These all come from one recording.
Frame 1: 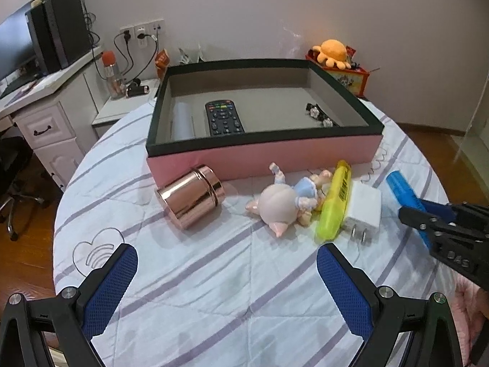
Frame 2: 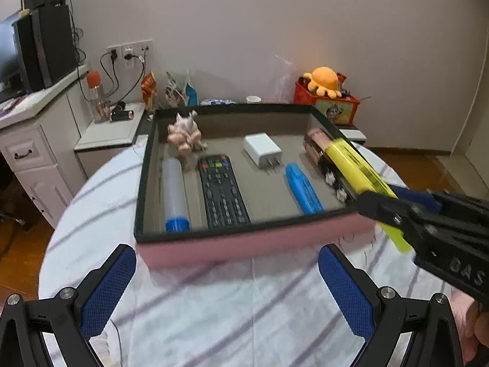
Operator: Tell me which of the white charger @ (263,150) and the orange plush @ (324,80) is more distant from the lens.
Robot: The orange plush.
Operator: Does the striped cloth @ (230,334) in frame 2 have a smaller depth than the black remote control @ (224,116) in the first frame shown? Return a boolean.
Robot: True
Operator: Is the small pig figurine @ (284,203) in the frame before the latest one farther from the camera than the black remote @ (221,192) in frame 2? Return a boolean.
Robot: False
